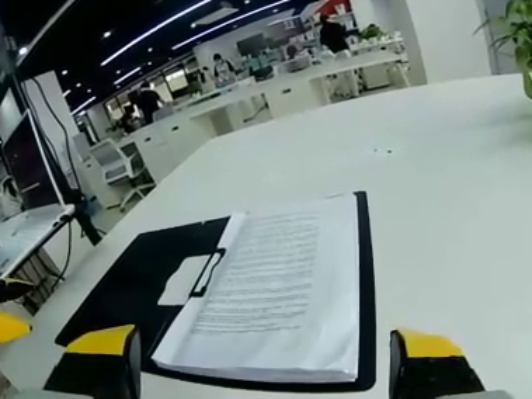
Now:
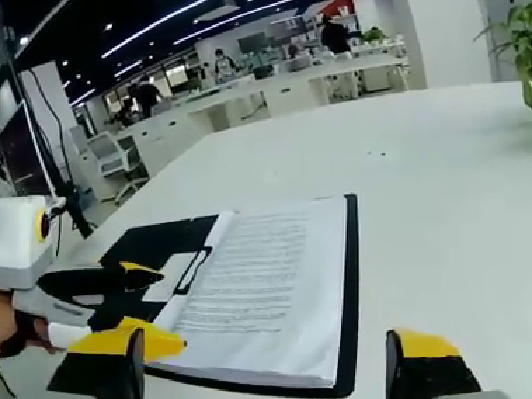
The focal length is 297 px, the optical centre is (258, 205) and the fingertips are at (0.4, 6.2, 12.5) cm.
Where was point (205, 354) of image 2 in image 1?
[226, 354]
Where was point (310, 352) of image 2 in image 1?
[332, 347]
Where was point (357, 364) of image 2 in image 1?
[377, 358]
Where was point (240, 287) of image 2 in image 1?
[257, 287]
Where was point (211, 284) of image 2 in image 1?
[227, 285]
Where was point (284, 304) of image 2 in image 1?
[302, 301]
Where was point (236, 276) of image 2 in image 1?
[252, 276]
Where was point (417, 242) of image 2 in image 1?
[428, 236]
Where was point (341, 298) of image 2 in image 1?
[358, 294]
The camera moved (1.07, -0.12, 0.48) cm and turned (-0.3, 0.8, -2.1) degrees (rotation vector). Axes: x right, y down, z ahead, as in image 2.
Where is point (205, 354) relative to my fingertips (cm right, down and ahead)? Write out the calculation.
Match in image 1: (226, 354)
Lens distortion: too large to triangulate
Depth by eye ≈ 25.7 cm
Right of the camera ≈ -5.1 cm
Down from the camera ≈ 14.3 cm
Offset = (right, down, depth) − fingertips = (-5.1, 14.3, 25.7) − (0.4, 6.2, 12.5) = (-5.5, 8.1, 13.2) cm
Would closing now pinch that exact spot? no
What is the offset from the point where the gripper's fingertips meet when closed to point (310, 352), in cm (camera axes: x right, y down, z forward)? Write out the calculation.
Match in image 1: (332, 347)
Lens distortion: too large to triangulate
Depth by eye ≈ 22.4 cm
Right of the camera ≈ 4.4 cm
Down from the camera ≈ 12.2 cm
Offset = (right, down, depth) − fingertips = (4.4, 12.2, 22.4) − (0.4, 6.2, 12.5) = (4.0, 6.0, 9.9) cm
Would closing now pinch that exact spot? no
